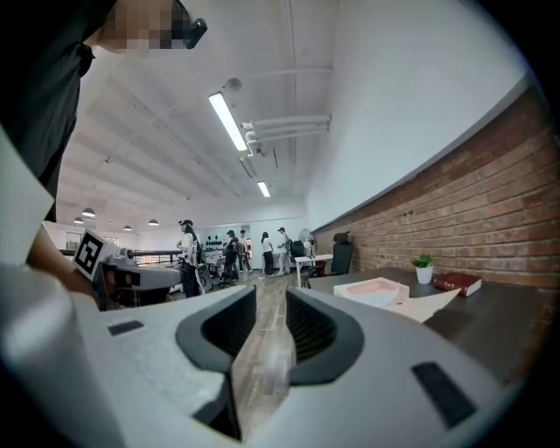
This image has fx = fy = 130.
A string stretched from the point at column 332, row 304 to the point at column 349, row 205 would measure 1.79 m.
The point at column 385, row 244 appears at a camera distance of 1.08 m.
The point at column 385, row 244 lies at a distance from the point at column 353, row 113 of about 1.39 m.
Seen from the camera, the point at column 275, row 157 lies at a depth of 3.05 m.
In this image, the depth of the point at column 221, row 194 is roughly 5.20 m.
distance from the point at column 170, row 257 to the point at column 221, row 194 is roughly 3.21 m
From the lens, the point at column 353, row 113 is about 1.02 m away.
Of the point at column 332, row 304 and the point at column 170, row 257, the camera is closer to the point at column 332, row 304.
